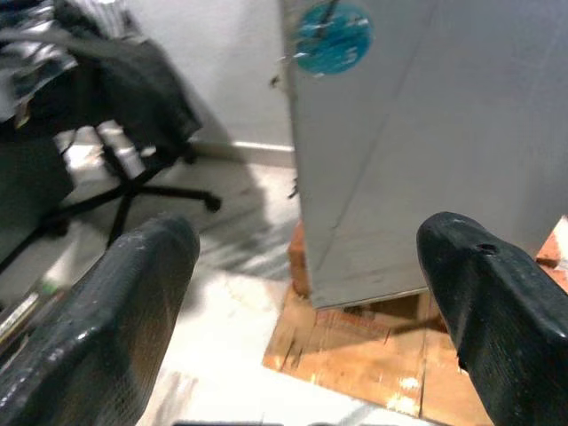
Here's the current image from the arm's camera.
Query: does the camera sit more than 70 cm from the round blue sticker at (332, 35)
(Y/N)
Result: N.
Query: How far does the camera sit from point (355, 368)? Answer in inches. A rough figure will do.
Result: I'd say 32 in.
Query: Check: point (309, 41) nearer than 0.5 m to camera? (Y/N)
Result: Y.
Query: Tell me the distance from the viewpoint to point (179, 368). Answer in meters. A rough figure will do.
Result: It's roughly 0.86 m from the lens.
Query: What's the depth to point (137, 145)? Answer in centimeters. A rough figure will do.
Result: Approximately 82 cm.
